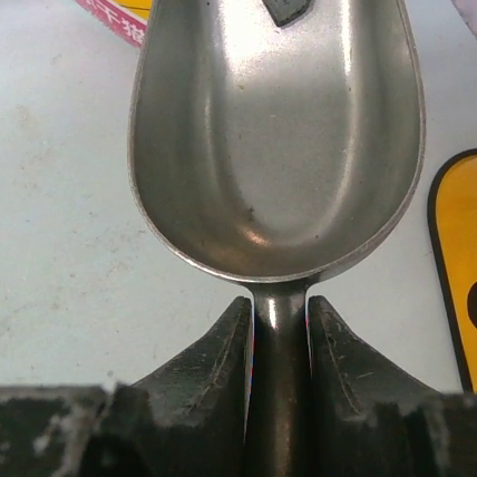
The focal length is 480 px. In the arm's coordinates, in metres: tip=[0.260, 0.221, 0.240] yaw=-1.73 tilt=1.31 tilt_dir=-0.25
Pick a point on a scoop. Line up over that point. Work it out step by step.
Scoop: pixel (276, 127)
Spot straight below the gripper: (278, 306)
Offset right in the picture ≈ -0.005 m
Offset up in the picture ≈ 0.055 m
Picture right, in the arm's axes = (cos(yaw), sin(yaw)) = (cos(-1.73), sin(-1.73)) = (-0.159, -0.987)
Picture up, in the arm's axes = (-sin(yaw), cos(yaw)) = (0.987, -0.159)
Move = offset right · picture right + offset up · picture up = -0.005 · (-0.159, -0.987) + 0.055 · (0.987, -0.159) = (0.055, -0.004) m
New position = tip + move = (0.260, 0.221) + (0.055, -0.004) = (0.315, 0.217) m
Distance to move = √(0.055² + (-0.004)²) = 0.055 m
Already lined up (within 0.02 m)? 0.055 ≥ 0.02, so no
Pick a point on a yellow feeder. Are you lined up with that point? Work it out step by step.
Yellow feeder: pixel (473, 237)
Spot straight below the gripper: (278, 306)
Offset right in the picture ≈ 0.249 m
Offset up in the picture ≈ 0.145 m
Picture right, in the arm's axes = (cos(yaw), sin(yaw)) = (cos(-1.73), sin(-1.73)) = (-0.159, -0.987)
Picture up, in the arm's axes = (-sin(yaw), cos(yaw)) = (0.987, -0.159)
Move = offset right · picture right + offset up · picture up = 0.249 · (-0.159, -0.987) + 0.145 · (0.987, -0.159) = (0.104, -0.269) m
New position = tip + move = (0.260, 0.221) + (0.104, -0.269) = (0.364, -0.048) m
Distance to move = √(0.104² + (-0.269)²) = 0.288 m
Lined up (within 0.02 m)? 0.288 ≥ 0.02, so no
